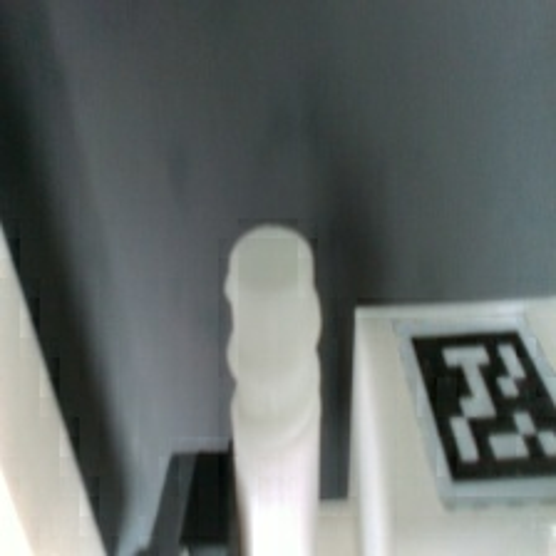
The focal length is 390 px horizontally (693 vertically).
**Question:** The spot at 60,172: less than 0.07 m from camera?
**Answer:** No

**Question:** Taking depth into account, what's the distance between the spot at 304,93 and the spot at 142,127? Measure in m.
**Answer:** They're about 0.054 m apart.

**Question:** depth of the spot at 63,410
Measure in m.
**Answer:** Roughly 0.157 m.

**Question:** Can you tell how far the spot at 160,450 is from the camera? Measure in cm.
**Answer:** Its depth is about 16.1 cm.

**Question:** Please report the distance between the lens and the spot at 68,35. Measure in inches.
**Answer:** The spot at 68,35 sits about 4.9 in away.

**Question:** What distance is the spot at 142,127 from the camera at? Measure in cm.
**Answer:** 13.2 cm from the camera.

